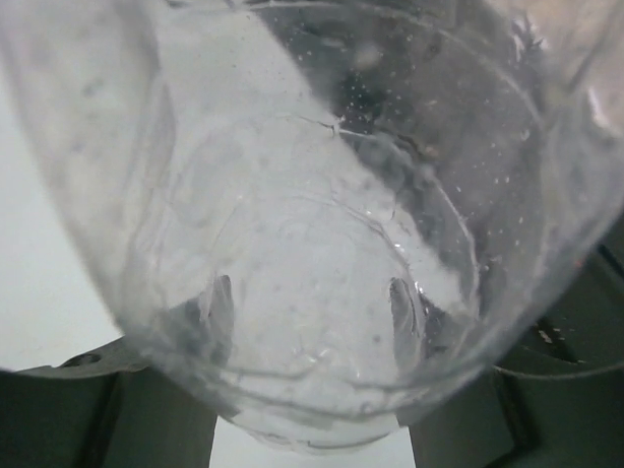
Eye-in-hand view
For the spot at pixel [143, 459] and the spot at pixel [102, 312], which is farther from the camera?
the spot at pixel [102, 312]
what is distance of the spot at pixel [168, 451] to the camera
0.082m
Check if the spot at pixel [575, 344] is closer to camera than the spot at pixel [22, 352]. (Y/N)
Y
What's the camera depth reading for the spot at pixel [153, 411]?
0.075m
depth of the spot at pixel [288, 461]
0.280m
